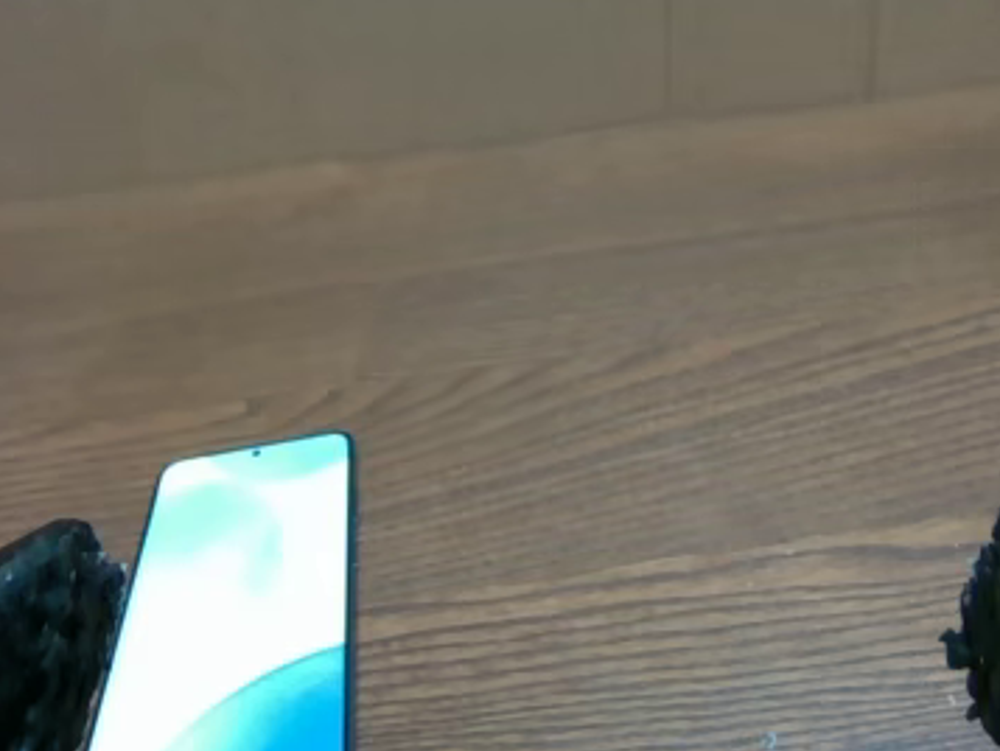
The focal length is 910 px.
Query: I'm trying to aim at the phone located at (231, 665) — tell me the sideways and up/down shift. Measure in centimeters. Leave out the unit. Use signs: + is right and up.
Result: [-9.8, -16.4]
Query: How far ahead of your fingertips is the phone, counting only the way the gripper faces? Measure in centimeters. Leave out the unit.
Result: 12.2
